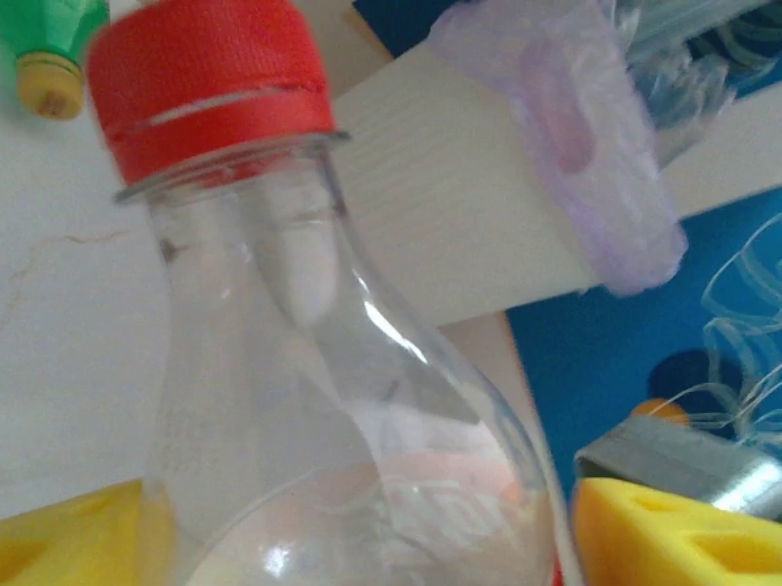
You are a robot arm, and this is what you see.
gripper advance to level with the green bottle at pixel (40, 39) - 226 millimeters.
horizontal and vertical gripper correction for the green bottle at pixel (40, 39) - 169 millimeters to the left / 85 millimeters up.
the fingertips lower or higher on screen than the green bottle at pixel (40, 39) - Lower.
